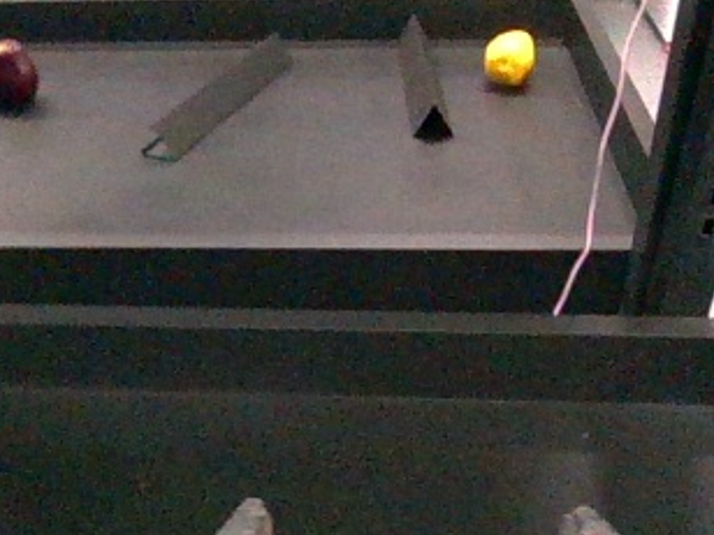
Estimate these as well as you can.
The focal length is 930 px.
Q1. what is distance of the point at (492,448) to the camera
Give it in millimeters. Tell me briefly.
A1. The camera is 707 mm from the point at (492,448).

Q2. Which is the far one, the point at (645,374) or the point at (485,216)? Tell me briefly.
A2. I'd go with the point at (485,216).

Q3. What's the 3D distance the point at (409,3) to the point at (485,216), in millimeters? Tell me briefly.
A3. 552 mm or so.

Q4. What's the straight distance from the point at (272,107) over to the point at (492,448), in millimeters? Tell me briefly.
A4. Approximately 668 mm.

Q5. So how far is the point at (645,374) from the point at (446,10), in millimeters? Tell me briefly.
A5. That's roughly 825 mm.

